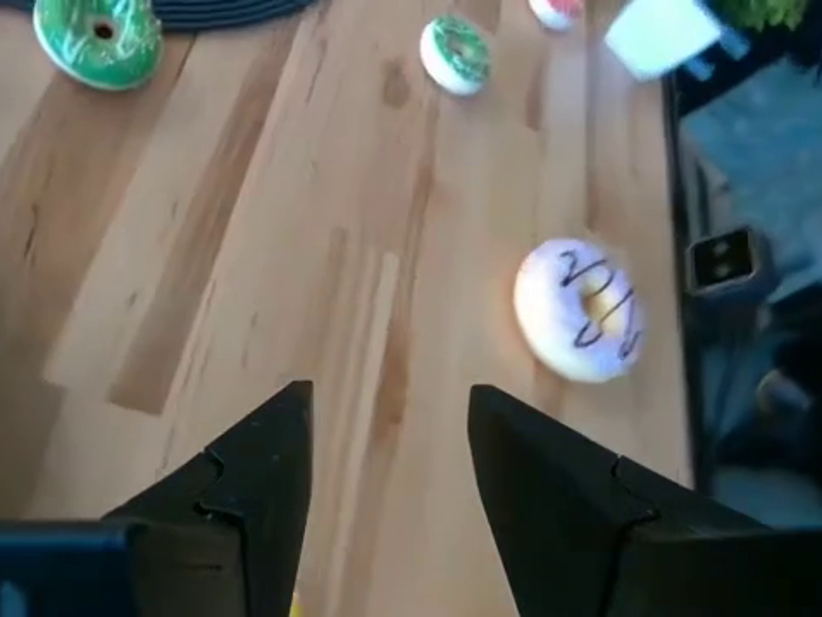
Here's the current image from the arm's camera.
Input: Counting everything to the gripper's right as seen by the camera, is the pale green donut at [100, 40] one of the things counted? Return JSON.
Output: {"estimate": "no"}
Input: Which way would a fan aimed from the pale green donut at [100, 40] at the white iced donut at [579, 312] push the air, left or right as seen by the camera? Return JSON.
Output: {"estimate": "right"}
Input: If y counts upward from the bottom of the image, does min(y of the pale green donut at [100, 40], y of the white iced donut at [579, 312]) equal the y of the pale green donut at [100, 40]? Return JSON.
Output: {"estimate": "no"}
